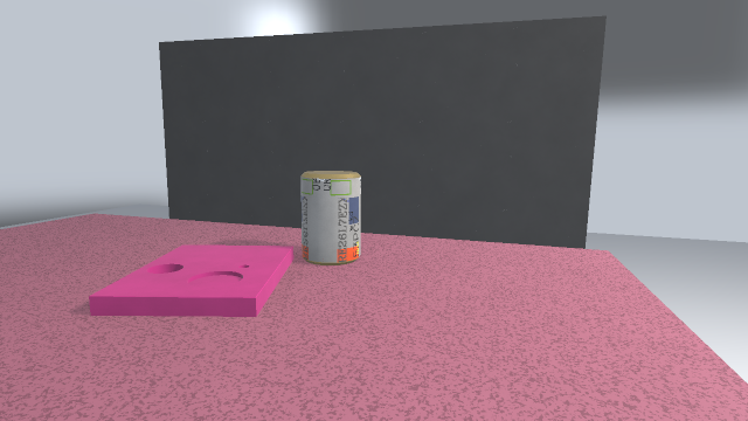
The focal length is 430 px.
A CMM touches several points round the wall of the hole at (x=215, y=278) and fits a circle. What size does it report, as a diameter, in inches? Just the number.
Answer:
2
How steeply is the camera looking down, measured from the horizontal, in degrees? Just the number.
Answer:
9
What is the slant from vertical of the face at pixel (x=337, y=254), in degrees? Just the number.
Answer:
0
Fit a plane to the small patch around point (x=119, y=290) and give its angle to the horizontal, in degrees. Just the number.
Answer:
1
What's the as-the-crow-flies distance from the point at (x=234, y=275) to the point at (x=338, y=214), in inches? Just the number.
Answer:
5
